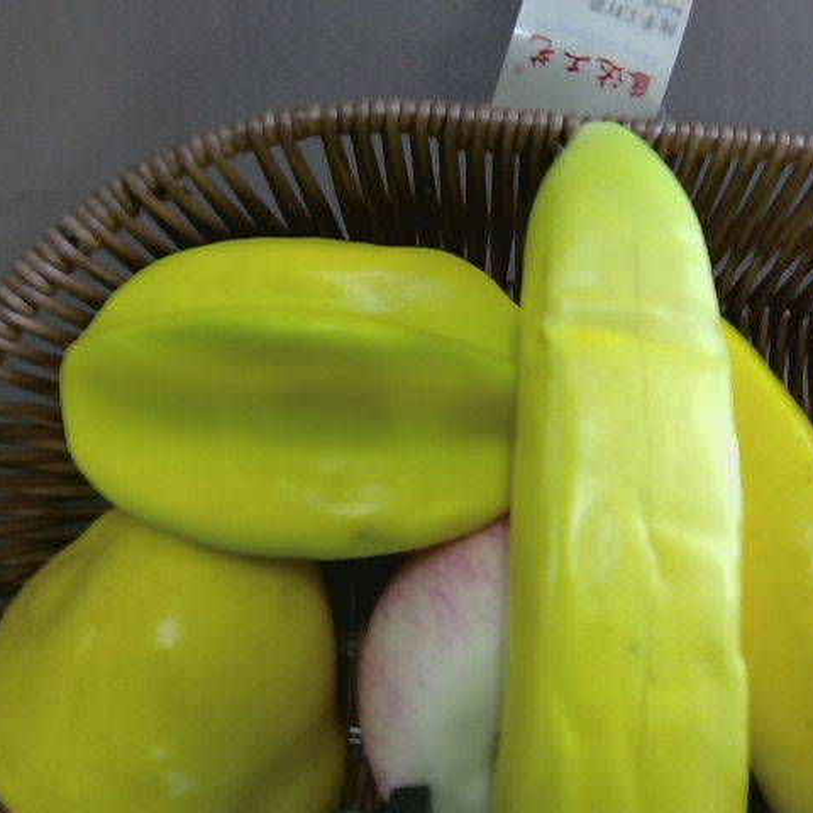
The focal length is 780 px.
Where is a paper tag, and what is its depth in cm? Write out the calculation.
Location: (593, 58)
Edge pixels: (509, 48), (674, 60)
Span in pixels = sqrt((674 - 509)^2 + (60 - 48)^2) = 165 px
Actual span ≈ 4.3 cm
Distance from the camera = focal length * actual span / span in pixels = 780 * 4.3 / 165 = 20.3 cm
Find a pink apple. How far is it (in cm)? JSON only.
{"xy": [436, 630], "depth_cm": 14.7}
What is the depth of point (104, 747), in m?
0.143
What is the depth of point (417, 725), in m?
0.143
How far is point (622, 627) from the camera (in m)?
0.114
